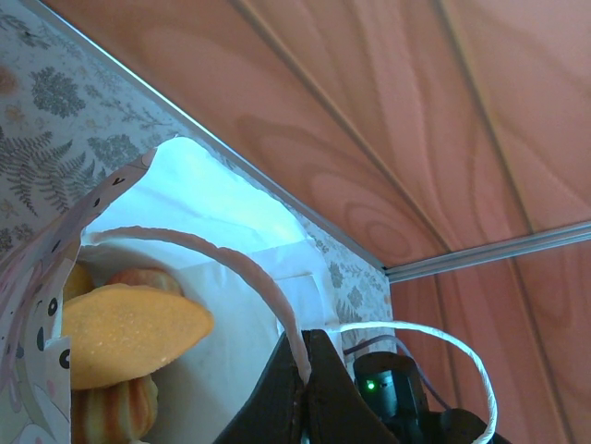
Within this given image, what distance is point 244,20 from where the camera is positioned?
47.2 cm

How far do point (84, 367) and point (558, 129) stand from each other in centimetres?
75.3

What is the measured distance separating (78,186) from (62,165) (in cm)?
2.7

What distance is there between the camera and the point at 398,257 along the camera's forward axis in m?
1.06

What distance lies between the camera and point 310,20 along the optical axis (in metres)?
0.47

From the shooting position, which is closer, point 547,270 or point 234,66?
point 234,66

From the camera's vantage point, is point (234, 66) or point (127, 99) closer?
point (127, 99)

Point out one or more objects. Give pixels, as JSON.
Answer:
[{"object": "thin white cord handle", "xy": [231, 264]}]

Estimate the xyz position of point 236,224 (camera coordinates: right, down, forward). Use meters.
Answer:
(-0.035, 0.002, 0.211)

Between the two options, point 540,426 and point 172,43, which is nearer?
point 172,43

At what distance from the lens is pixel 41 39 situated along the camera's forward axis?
41.6cm

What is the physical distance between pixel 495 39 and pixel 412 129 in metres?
0.18

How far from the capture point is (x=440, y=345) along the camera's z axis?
947 millimetres

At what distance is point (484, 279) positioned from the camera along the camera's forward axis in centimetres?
95.4

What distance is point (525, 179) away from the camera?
0.74 m

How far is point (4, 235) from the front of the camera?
331mm

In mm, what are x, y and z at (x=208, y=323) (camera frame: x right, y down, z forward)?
(-65, 76, 269)

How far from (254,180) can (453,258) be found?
0.65m
